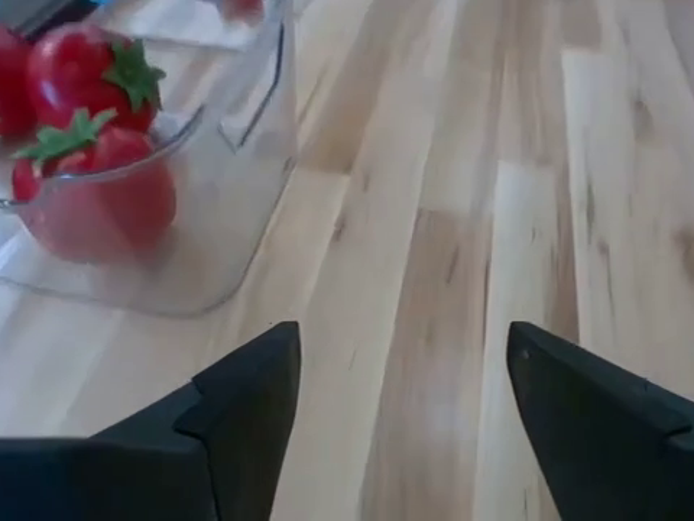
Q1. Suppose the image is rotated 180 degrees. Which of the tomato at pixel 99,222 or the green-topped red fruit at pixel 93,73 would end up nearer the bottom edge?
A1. the green-topped red fruit

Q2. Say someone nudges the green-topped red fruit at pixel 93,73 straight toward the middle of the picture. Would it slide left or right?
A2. right

